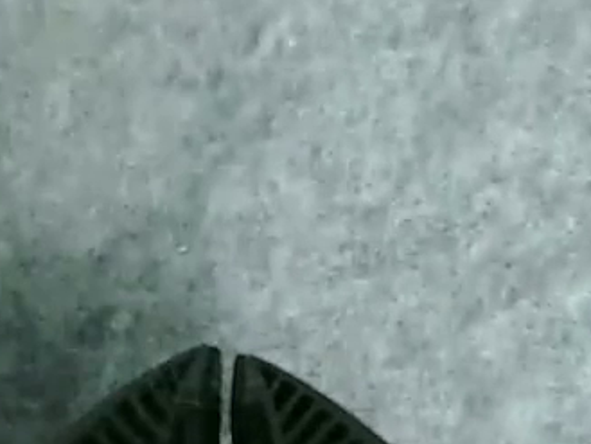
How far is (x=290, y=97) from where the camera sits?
5.45 inches

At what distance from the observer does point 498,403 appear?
0.433 feet

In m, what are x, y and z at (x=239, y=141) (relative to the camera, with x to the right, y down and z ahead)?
(-0.009, -0.014, 0.137)

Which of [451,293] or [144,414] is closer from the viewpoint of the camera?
[144,414]

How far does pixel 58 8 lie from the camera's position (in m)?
0.139

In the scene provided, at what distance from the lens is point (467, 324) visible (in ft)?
0.439

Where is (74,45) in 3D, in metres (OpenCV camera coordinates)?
(-0.038, -0.030, 0.138)

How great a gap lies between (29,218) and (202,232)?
0.029 m

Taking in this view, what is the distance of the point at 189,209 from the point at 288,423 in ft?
0.136

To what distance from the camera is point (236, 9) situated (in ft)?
0.460

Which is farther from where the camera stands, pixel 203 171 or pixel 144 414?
pixel 203 171

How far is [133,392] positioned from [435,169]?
0.204 feet

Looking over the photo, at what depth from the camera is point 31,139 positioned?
5.33 inches

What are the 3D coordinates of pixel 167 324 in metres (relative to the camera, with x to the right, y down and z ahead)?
(-0.021, 0.017, 0.132)

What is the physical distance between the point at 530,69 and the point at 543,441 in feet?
0.205

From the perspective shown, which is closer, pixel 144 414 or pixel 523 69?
pixel 144 414

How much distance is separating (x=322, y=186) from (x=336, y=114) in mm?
13

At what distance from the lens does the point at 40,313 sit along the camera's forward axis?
131mm

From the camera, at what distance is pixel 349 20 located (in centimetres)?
14.1

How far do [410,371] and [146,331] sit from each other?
0.044 m

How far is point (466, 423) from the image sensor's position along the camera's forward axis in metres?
0.131
